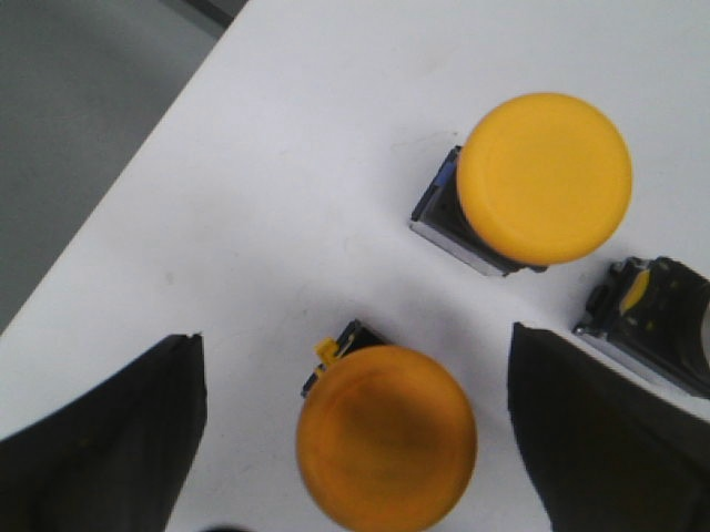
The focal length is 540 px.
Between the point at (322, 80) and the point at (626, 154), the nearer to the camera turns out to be the point at (626, 154).
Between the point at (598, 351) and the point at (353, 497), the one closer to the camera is the point at (353, 497).
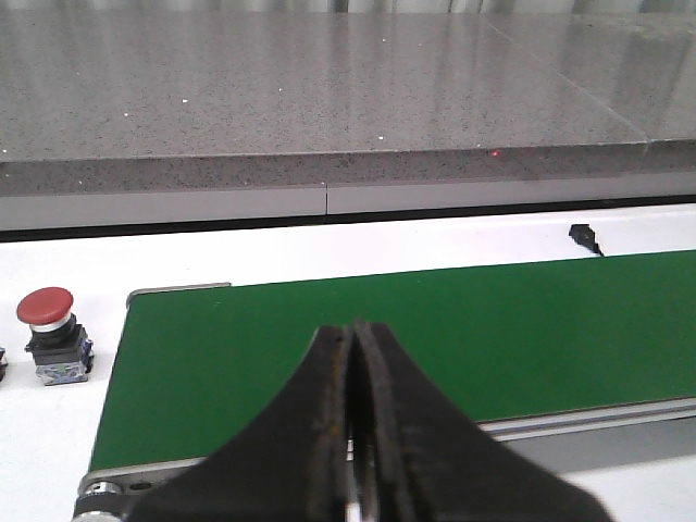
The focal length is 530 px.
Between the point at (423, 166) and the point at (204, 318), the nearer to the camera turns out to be the point at (204, 318).
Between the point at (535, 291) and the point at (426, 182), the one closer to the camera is the point at (535, 291).
